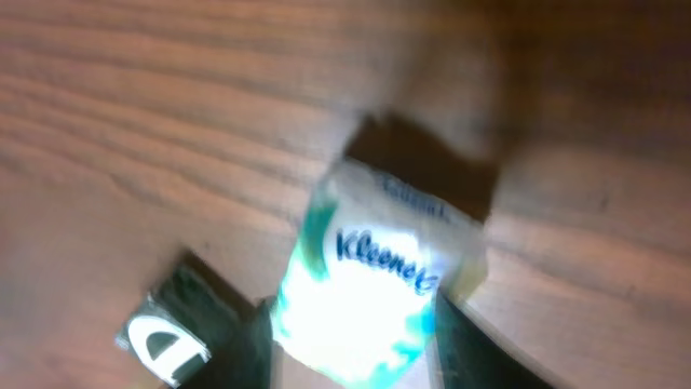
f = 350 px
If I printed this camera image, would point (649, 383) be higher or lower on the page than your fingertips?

lower

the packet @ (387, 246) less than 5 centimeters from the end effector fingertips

yep

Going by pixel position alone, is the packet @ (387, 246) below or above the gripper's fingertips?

above

